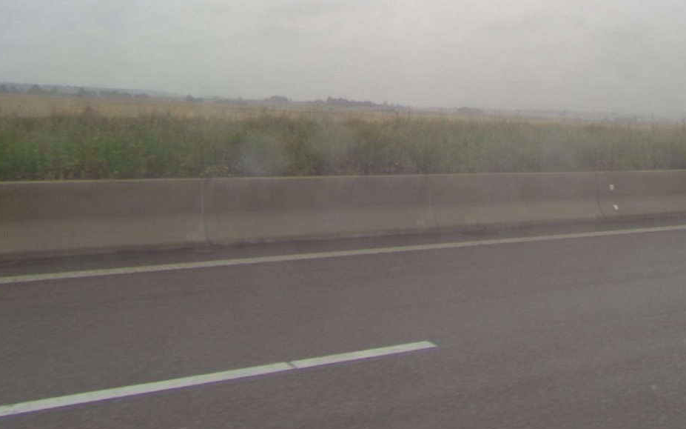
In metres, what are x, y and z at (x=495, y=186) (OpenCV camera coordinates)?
(2.48, -0.44, 11.70)

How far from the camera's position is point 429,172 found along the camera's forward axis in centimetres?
1120

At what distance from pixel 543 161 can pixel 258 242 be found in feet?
18.8

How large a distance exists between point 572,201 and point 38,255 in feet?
27.3

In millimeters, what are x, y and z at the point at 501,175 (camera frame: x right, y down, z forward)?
(2606, -598, 11818)

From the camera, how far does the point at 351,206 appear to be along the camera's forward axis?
34.5 feet

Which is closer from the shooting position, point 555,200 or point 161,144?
point 161,144

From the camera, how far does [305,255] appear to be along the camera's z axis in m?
10.3

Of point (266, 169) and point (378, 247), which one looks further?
point (266, 169)

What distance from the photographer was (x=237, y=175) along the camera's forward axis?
9.72 meters

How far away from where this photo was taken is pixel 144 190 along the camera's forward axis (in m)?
9.17

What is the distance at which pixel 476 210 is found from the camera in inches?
451

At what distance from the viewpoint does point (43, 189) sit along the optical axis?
8701mm

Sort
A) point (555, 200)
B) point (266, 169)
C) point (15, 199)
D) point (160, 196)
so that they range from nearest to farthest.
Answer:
1. point (15, 199)
2. point (160, 196)
3. point (266, 169)
4. point (555, 200)

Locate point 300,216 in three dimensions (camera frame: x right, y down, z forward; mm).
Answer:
(-563, 15, 10034)

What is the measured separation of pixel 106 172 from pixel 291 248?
246 centimetres

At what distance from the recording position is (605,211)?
12.6 meters

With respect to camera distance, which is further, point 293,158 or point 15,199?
point 293,158

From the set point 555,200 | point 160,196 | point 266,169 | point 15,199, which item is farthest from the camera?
point 555,200

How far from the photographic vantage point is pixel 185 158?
32.0ft

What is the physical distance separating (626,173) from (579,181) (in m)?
1.24

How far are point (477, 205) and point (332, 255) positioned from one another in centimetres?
382

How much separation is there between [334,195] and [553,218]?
4.05 metres
